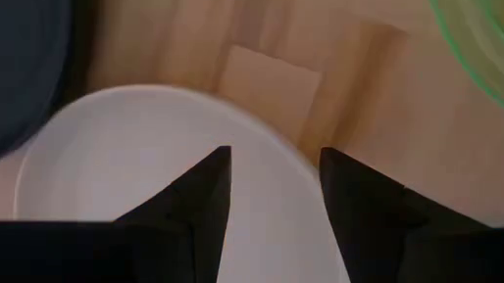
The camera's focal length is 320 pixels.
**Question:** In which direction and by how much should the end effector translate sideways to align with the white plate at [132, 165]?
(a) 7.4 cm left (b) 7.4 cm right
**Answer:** a

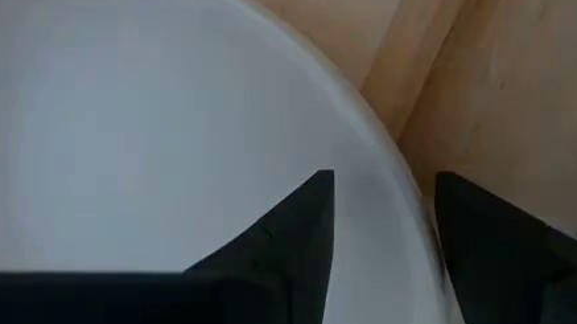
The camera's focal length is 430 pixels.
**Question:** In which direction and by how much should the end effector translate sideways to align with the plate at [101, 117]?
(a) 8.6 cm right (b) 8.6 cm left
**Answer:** b

